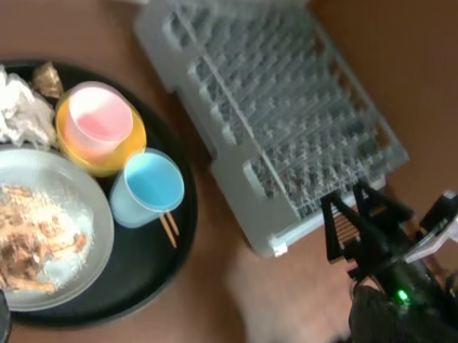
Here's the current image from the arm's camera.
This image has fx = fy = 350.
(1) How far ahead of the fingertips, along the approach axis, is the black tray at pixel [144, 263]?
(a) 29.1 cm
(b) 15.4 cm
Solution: (a) 29.1 cm
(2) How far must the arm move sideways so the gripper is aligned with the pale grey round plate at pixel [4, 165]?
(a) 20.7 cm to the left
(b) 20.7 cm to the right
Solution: (a) 20.7 cm to the left
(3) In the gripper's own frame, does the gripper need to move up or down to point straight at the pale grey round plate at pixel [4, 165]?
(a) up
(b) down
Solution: (b) down
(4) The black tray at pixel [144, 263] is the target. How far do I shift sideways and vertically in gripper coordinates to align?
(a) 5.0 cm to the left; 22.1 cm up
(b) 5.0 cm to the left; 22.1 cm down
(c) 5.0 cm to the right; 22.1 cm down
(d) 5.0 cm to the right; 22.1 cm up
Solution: (b) 5.0 cm to the left; 22.1 cm down
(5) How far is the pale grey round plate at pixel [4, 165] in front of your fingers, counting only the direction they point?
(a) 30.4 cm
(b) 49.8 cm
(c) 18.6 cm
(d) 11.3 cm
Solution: (a) 30.4 cm
